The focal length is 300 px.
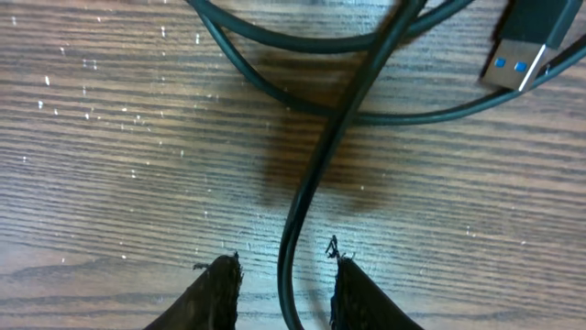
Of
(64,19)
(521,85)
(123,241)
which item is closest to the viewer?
(521,85)

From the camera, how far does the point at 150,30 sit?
10.5cm

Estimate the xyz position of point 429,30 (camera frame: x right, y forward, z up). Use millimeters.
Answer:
(44, 94, 43)

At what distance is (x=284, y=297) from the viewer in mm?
126

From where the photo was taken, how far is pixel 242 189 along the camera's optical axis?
118 millimetres

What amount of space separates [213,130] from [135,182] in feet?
0.140

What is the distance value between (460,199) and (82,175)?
153mm

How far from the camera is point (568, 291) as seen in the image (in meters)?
0.113

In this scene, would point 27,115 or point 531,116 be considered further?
point 27,115

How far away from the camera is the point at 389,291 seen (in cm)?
12.3

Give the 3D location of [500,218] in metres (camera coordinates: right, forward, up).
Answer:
(0.076, 0.109, -0.020)

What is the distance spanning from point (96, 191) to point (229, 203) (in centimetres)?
6.0

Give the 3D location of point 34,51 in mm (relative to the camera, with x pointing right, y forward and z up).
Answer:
(-100, 113, 44)

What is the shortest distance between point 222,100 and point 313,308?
9.6 cm

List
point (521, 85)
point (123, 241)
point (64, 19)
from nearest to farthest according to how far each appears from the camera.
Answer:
point (521, 85)
point (64, 19)
point (123, 241)

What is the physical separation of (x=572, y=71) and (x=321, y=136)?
8.1 cm

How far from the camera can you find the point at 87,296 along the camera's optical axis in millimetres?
146

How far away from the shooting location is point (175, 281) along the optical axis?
13.6cm

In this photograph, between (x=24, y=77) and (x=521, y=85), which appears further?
(x=24, y=77)

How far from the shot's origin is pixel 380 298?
2.61 inches

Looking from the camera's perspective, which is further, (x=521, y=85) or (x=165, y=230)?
(x=165, y=230)

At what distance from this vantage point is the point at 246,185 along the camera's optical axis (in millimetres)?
118

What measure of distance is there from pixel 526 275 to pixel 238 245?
113 millimetres
